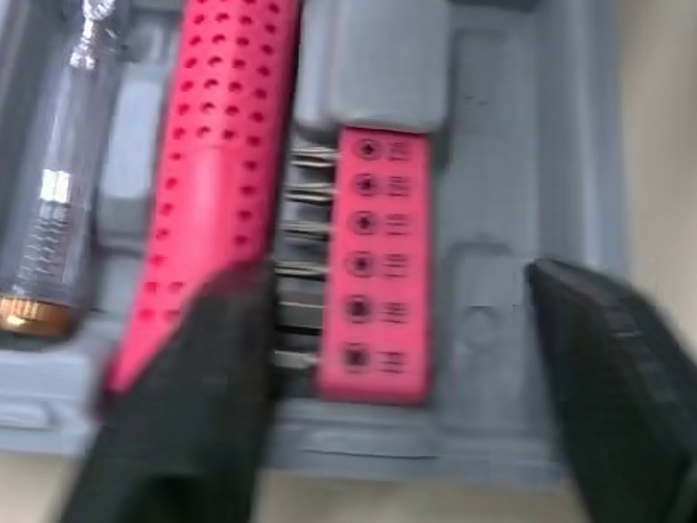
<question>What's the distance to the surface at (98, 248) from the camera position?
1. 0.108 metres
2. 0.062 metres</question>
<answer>1</answer>
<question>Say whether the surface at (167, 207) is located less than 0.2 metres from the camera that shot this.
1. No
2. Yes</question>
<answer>2</answer>
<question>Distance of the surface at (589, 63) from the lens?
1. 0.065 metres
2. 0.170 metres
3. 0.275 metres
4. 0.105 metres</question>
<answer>4</answer>
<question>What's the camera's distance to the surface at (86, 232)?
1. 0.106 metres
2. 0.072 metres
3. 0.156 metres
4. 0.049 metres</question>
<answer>1</answer>
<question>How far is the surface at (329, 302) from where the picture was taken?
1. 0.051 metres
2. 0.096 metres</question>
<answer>2</answer>
